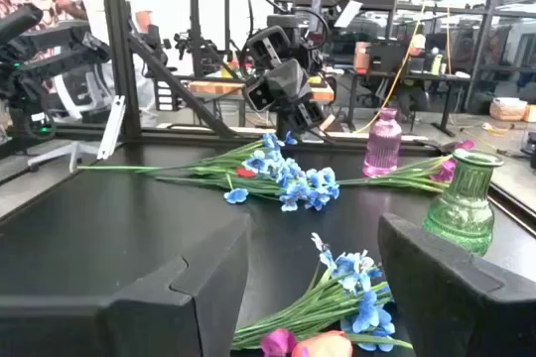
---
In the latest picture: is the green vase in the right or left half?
Right
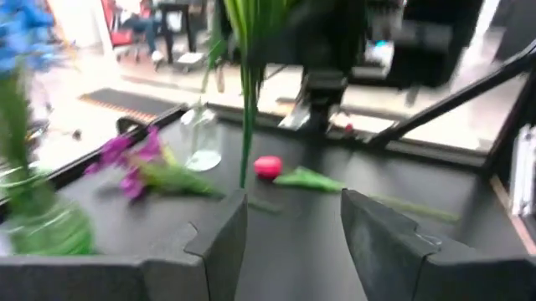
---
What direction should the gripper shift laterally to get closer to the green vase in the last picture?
Left
